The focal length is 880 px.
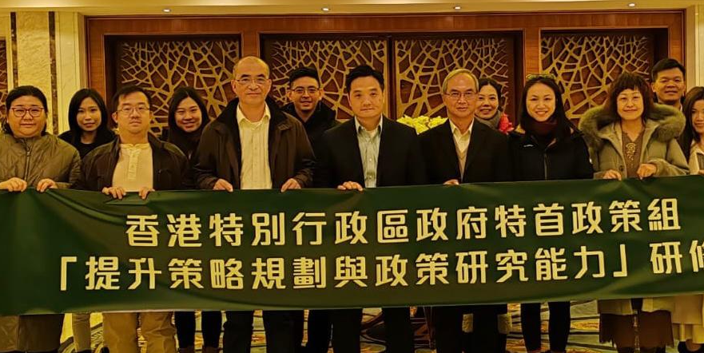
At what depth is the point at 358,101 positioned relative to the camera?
3.44m

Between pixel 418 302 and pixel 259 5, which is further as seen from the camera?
pixel 259 5

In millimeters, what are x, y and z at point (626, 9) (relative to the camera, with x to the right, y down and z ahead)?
(2991, -1821, 9413)

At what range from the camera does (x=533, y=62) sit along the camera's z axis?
972cm

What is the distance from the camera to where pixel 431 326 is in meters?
4.59

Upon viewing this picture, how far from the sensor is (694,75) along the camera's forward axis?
370 inches

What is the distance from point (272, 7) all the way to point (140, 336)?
17.2ft

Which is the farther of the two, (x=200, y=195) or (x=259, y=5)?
(x=259, y=5)

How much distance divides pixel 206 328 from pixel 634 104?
6.90 feet

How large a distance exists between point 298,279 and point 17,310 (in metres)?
1.07

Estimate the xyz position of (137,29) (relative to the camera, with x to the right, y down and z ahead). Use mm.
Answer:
(-2312, -1589, 9697)

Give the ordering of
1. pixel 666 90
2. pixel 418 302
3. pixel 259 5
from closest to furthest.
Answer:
pixel 418 302 < pixel 666 90 < pixel 259 5

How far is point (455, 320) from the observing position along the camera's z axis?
3.50 m

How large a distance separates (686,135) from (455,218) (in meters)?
1.08

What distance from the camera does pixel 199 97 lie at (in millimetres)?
4529

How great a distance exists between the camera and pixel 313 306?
3387 mm

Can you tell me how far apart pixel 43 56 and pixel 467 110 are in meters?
7.04

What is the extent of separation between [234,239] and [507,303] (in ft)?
3.58

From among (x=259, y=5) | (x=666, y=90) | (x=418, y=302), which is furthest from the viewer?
(x=259, y=5)

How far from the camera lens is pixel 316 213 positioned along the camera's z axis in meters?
3.42

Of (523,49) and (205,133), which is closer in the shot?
(205,133)

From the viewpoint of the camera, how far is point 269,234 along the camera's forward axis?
342 centimetres

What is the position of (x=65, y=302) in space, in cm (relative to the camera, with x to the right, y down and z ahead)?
(-109, 48, 342)
